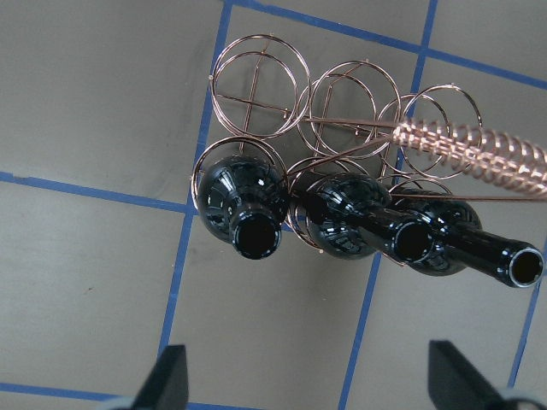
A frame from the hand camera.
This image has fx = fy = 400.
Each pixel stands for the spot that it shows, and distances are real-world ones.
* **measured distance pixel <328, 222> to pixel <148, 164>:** 9 inches
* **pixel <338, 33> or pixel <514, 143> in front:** pixel <514, 143>
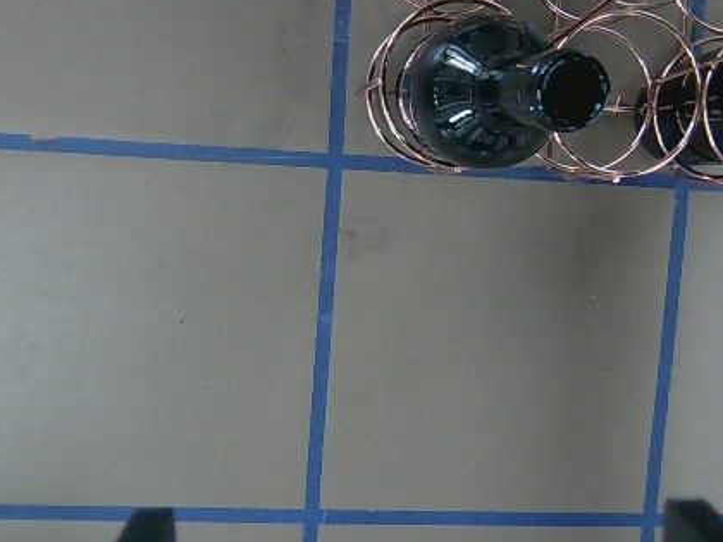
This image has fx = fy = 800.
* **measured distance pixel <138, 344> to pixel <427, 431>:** 8 inches
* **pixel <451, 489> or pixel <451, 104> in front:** pixel <451, 104>
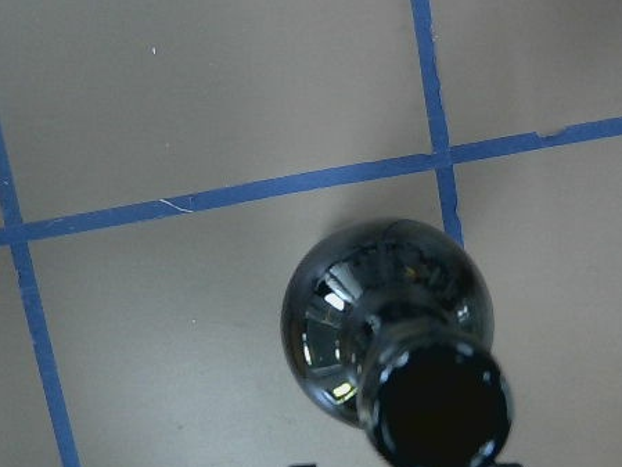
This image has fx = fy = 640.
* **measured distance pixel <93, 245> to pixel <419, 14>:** 9 inches
